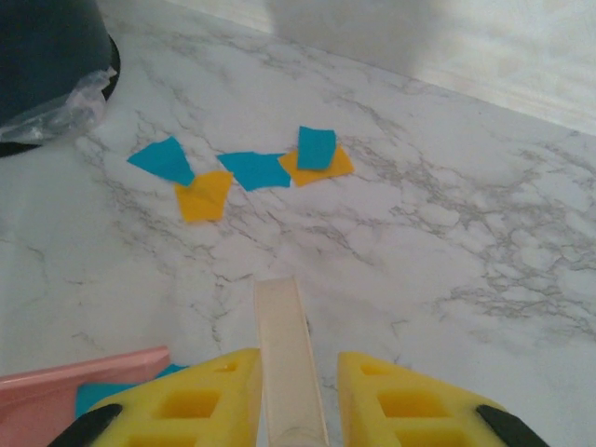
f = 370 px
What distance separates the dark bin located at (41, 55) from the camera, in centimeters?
The dark bin located at (41, 55) sits about 29.1 cm away.

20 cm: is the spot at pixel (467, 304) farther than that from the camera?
Yes

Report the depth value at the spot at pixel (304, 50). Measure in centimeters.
Around 44.3 cm.

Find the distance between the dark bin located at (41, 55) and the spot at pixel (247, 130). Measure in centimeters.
About 17.8 cm.

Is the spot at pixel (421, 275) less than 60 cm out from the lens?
Yes

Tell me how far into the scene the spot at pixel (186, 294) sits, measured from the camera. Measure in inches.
About 10.9 in.

